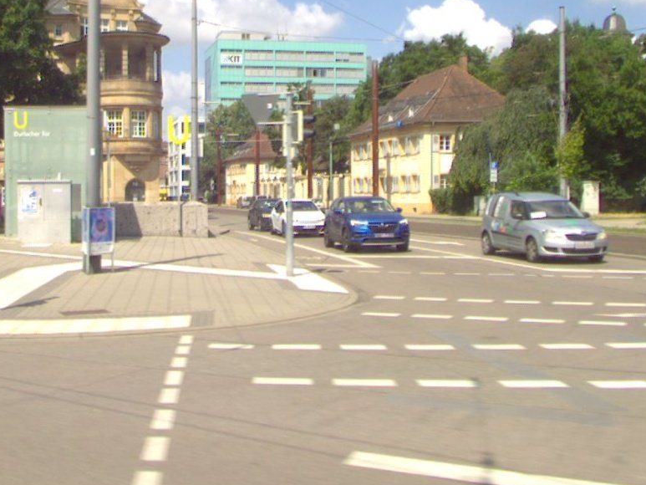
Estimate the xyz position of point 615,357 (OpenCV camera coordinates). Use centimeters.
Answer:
(276, 104, 851)

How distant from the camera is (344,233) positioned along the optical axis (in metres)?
24.7

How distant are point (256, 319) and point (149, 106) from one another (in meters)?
46.2

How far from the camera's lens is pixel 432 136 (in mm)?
70062

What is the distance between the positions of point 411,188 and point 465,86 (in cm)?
1010

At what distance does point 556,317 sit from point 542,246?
8.37 meters

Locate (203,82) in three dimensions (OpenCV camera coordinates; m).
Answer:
(-6.89, -8.83, 46.40)

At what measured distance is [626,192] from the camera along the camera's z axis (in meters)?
55.9

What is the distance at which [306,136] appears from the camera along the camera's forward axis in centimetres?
1625

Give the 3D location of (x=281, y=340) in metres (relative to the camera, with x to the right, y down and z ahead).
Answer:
(-0.50, 1.05, 9.33)

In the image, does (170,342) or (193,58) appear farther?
(193,58)

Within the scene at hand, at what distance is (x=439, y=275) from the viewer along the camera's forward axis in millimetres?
17358

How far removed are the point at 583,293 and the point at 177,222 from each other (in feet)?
62.6

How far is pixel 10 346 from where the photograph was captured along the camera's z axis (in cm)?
862

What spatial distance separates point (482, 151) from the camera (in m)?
60.9

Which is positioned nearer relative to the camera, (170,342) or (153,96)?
(170,342)

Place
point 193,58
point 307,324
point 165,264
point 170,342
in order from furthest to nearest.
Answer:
1. point 193,58
2. point 165,264
3. point 307,324
4. point 170,342

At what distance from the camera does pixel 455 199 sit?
65.0 metres

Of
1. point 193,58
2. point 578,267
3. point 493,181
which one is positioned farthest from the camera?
point 493,181

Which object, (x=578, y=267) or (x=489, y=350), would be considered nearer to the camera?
(x=489, y=350)

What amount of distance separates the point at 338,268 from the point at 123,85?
39.1 metres

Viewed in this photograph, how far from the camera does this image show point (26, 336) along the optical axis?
30.2 feet

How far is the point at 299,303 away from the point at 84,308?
3239mm
